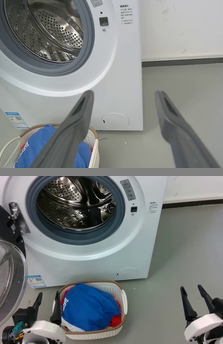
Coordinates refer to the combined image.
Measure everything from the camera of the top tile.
How wide is the round filter cover near (115, 121) where the fingers would close on it? Roughly is fine. Say it as you would aloud.
one hundred twelve millimetres
In this picture, how far from the camera is the round filter cover near (115, 121)? Roughly is fine. Say it as you would aloud.
six hundred forty-five millimetres
